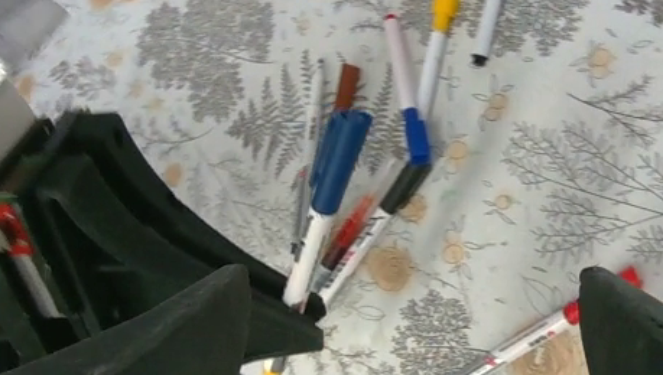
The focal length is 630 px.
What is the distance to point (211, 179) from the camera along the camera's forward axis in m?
0.484

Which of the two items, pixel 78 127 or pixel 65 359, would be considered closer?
pixel 65 359

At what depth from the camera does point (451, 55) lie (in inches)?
14.74

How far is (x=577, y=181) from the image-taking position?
318 millimetres

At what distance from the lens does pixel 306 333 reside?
0.263 metres

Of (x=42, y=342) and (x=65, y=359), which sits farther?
(x=42, y=342)

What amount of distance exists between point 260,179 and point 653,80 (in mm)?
267

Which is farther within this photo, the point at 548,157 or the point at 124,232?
the point at 548,157

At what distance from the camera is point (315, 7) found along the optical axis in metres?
0.445

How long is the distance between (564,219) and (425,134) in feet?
0.300

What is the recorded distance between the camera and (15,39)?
181 mm

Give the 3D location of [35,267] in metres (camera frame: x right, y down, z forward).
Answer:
(-0.094, 0.026, 0.214)

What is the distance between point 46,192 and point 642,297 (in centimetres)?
17.5

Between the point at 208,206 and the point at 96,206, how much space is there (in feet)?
0.869

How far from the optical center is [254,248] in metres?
0.448

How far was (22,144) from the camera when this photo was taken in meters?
0.229

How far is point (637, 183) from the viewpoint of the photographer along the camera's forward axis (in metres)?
0.299

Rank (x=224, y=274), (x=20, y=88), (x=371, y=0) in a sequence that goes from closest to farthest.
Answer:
(x=224, y=274) → (x=371, y=0) → (x=20, y=88)

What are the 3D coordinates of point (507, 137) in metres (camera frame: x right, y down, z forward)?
(0.100, -0.028, 0.345)

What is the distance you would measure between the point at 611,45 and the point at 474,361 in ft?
0.614

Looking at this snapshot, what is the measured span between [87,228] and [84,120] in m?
0.050

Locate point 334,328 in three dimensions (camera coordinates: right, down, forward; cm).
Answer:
(0.3, 9.0, 39.9)

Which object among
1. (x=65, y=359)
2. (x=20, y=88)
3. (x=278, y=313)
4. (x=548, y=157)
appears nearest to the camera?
(x=65, y=359)
